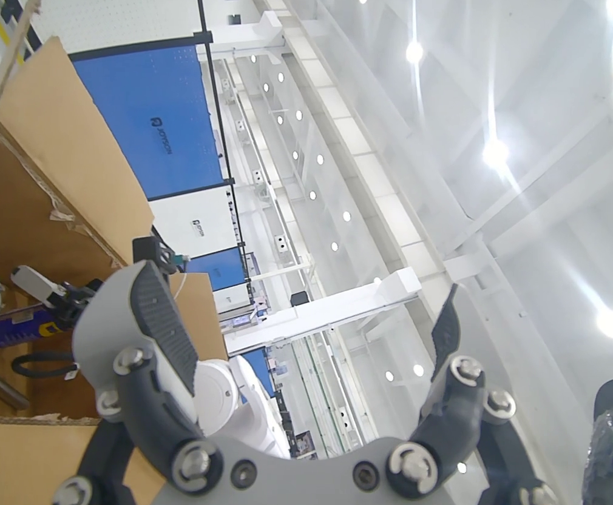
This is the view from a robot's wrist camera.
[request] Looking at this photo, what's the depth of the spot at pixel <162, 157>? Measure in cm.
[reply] 268.5 cm
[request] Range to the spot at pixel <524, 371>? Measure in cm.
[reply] 406.1 cm
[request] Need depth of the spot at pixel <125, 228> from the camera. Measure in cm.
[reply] 43.2 cm
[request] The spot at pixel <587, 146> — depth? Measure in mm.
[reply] 3046 mm
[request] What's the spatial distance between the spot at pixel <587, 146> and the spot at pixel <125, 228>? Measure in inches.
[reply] 173.2 in
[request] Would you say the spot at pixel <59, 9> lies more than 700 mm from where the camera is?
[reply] Yes
